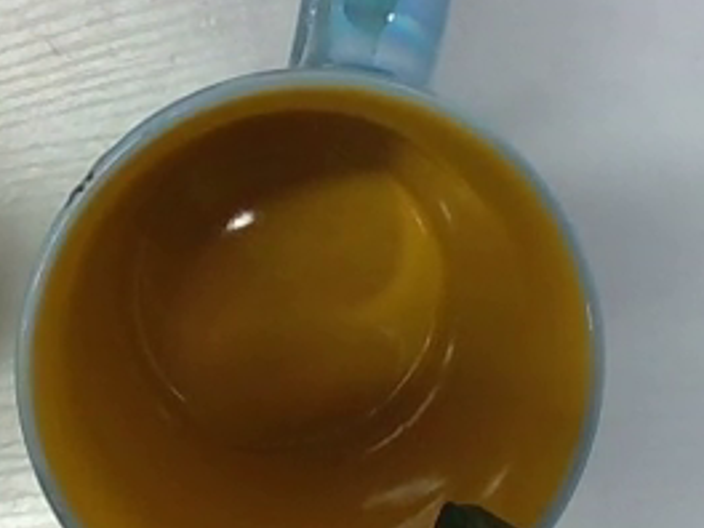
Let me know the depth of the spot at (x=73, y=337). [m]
Somewhere near 0.17 m.
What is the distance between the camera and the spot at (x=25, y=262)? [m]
I'd say 0.26 m.
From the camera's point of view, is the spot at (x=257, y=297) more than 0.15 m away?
yes
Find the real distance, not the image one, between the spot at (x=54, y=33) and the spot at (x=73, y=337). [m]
0.11 m or so.
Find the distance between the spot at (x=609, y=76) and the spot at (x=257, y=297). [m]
~0.10 m
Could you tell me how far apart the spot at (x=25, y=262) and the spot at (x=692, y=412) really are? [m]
Roughly 0.17 m.
